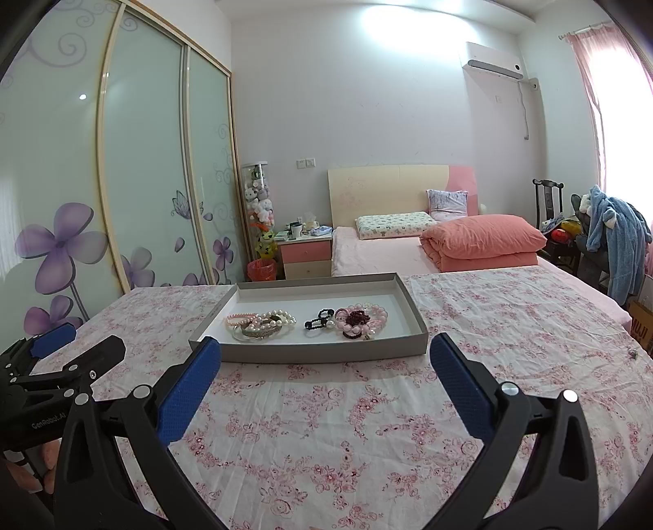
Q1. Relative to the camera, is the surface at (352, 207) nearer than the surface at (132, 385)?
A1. no

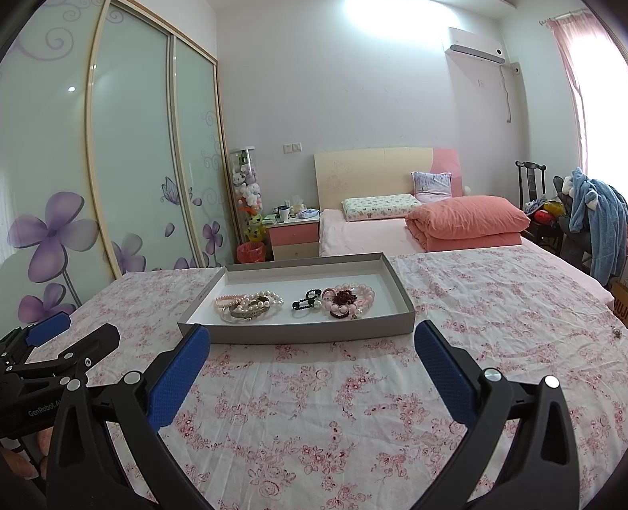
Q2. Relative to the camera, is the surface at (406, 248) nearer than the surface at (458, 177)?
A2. yes

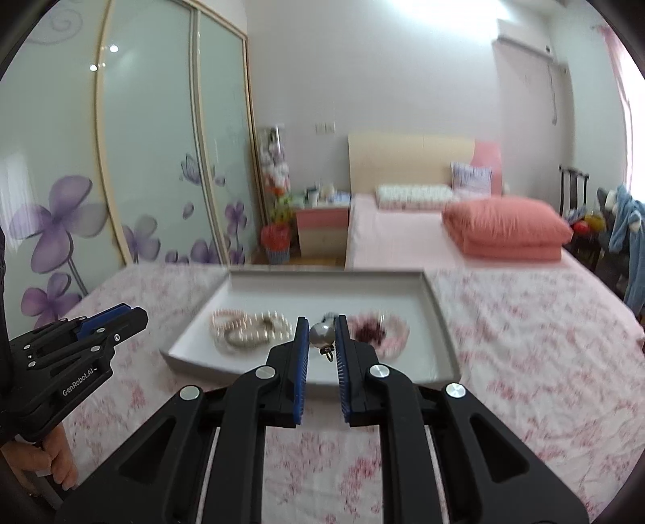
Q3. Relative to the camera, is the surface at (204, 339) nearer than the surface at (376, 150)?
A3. yes

